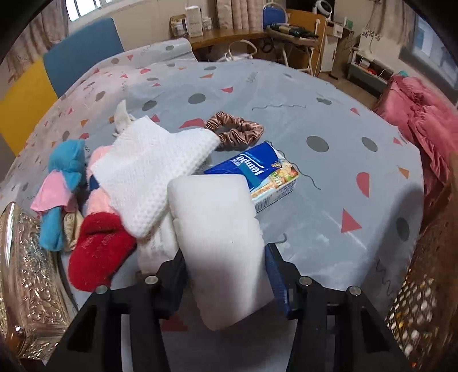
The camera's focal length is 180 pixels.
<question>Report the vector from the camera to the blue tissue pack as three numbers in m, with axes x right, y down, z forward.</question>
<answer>(0.027, -0.024, 0.151)</answer>
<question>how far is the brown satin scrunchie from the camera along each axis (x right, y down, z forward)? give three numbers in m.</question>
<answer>(0.009, -0.077, 0.185)</answer>
